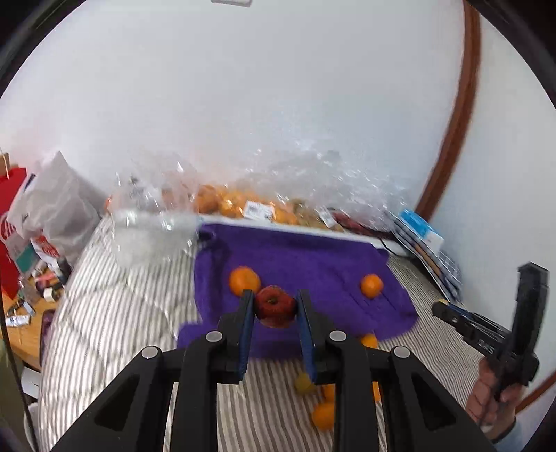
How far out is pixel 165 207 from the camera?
0.288 m

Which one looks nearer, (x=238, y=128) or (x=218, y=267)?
(x=218, y=267)

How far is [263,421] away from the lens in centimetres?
15.8

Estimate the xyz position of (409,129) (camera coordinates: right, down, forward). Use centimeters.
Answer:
(41.5, -34.1, 49.5)

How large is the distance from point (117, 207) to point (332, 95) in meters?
0.491

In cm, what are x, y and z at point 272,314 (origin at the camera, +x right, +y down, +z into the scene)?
(-0.1, 3.8, 10.6)

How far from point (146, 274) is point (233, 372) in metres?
0.262

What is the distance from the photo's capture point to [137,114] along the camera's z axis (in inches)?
12.98

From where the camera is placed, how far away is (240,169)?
451 mm

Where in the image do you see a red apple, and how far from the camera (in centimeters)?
(275, 306), 10.8 centimeters

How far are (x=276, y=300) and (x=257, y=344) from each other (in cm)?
11.9

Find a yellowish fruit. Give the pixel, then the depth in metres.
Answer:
[304, 384], 0.188 metres

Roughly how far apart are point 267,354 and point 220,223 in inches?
8.55

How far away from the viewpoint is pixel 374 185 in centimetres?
49.5

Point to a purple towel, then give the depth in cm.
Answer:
[295,254], 38.4 cm

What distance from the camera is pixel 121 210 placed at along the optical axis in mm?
232

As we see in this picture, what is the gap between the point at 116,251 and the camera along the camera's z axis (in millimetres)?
203

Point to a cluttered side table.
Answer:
[31,296]

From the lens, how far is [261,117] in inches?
16.22

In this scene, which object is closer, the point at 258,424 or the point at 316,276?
the point at 258,424

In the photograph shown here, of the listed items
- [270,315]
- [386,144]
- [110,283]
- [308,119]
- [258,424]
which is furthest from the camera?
[386,144]
